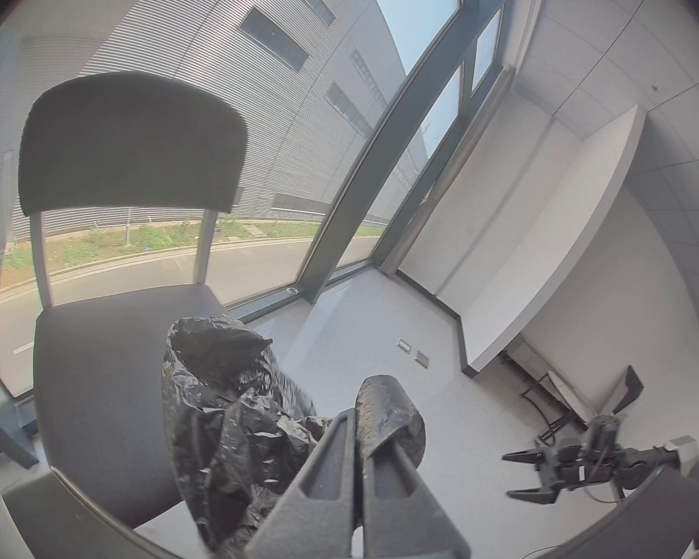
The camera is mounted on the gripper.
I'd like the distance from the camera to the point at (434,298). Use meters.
2.83
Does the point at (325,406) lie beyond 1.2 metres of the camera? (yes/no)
No.
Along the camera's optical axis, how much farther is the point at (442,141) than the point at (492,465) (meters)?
1.22
